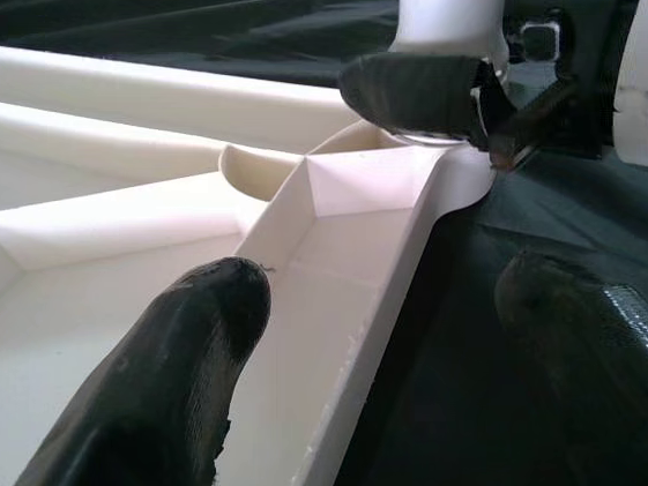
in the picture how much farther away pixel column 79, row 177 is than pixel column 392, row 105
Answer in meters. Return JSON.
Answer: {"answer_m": 0.108}
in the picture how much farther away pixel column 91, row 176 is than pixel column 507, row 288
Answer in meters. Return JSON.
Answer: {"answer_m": 0.169}
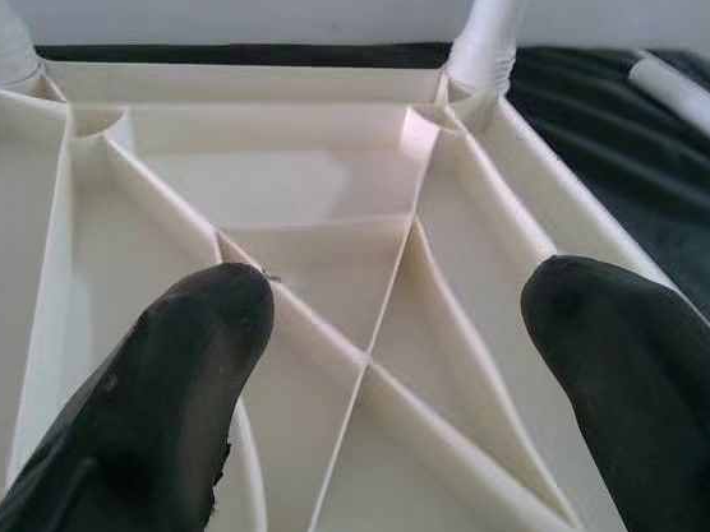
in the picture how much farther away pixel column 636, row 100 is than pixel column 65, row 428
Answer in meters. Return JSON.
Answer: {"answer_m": 0.516}
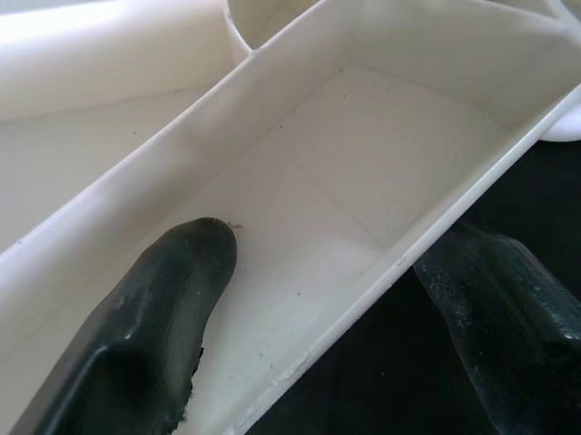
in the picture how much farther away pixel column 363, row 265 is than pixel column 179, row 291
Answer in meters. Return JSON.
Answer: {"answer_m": 0.033}
